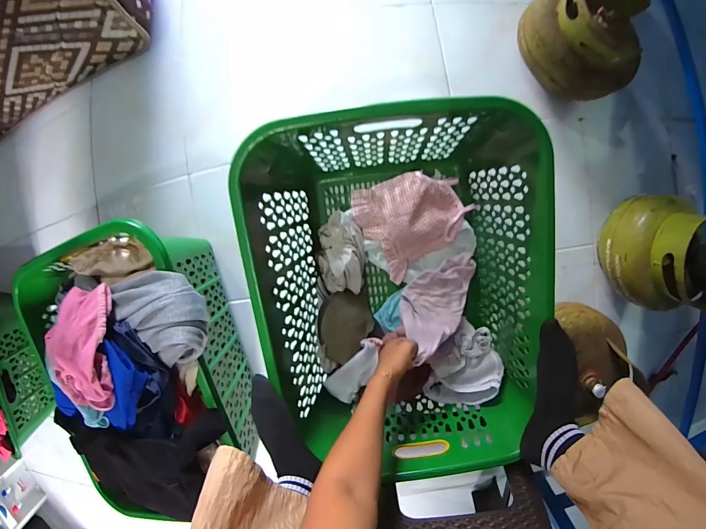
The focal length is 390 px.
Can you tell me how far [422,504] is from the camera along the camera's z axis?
0.842 meters

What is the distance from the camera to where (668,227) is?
21.10 inches

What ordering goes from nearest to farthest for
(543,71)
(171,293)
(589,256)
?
(171,293) < (543,71) < (589,256)

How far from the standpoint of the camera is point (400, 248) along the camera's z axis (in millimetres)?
756

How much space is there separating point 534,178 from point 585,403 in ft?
1.364

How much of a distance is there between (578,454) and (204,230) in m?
0.824

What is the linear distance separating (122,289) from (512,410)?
67.5 cm

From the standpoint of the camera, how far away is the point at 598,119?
70.6 centimetres

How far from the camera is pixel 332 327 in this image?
702 millimetres

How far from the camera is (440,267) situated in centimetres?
75.3

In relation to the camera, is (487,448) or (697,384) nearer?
(487,448)

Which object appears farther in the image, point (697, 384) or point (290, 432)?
point (697, 384)

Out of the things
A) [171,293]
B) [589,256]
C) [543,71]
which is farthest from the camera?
[589,256]

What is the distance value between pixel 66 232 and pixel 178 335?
74.5 centimetres

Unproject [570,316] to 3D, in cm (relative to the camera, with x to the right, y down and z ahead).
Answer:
(40.9, 9.9, 64.1)

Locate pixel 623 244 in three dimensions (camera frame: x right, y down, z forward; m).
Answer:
(0.521, -0.043, 0.615)

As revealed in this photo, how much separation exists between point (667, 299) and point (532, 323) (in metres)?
0.331

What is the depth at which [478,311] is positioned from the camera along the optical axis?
0.763 metres

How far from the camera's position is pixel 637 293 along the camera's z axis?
599 mm

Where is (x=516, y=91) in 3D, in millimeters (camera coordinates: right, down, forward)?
(336, -374, 708)

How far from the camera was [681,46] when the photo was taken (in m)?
0.519

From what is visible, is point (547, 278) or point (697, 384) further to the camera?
point (697, 384)

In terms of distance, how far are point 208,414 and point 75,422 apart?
0.316 metres
